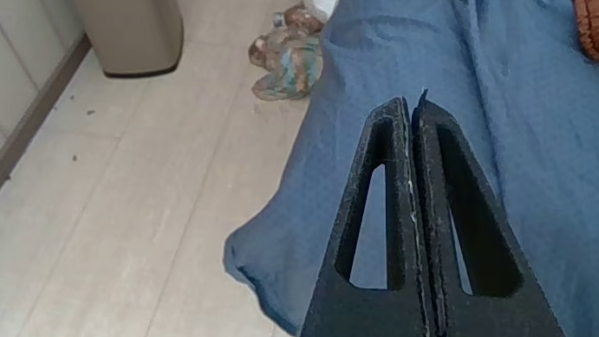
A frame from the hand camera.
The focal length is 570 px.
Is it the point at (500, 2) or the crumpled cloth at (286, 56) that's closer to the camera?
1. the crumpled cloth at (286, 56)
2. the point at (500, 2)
2
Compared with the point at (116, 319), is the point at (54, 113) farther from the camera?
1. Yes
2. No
1
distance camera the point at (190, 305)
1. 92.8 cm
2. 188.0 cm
1
